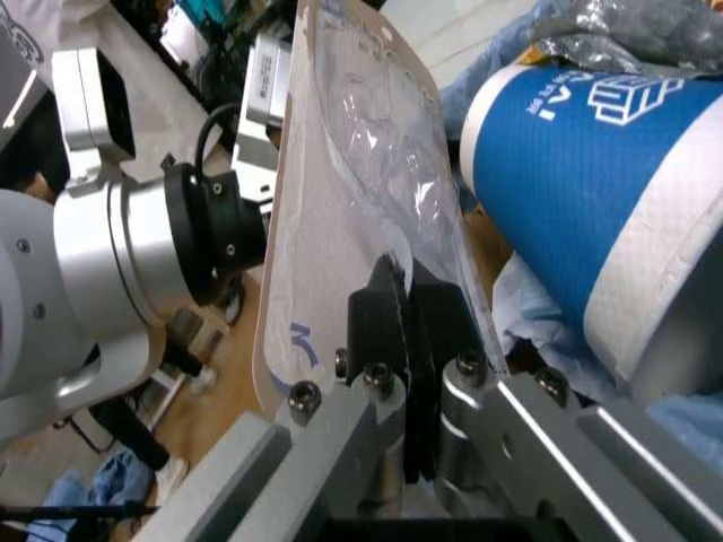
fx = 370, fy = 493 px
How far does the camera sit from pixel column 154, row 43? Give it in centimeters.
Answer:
Somewhere near 118.8 centimeters.
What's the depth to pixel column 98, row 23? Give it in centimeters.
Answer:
Maybe 101.6 centimeters.
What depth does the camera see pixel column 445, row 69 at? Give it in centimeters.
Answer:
52.1 centimeters from the camera.
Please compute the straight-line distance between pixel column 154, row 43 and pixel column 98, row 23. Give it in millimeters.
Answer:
Roughly 186 millimeters.
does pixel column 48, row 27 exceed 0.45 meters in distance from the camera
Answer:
Yes
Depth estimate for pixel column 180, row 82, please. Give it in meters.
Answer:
I'd say 1.217 meters.
